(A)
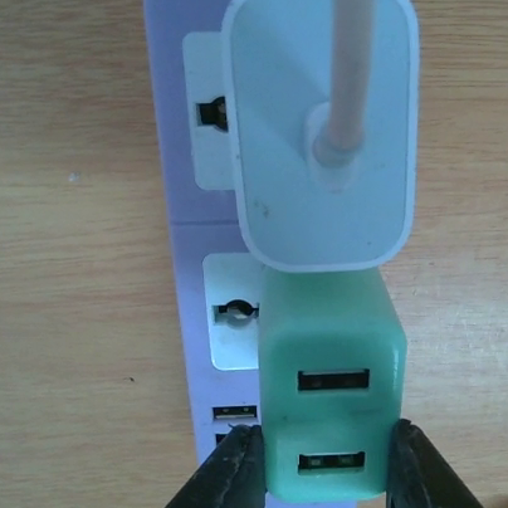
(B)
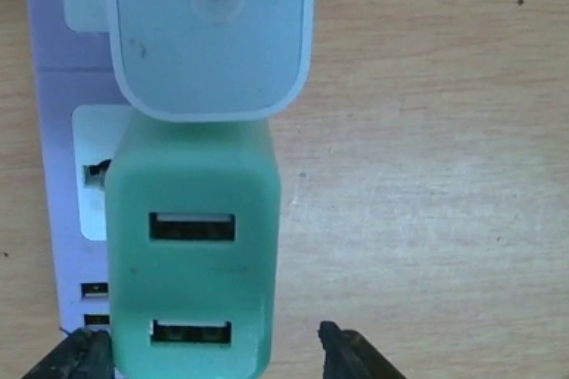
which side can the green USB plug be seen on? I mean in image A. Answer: right
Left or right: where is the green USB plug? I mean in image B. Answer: left
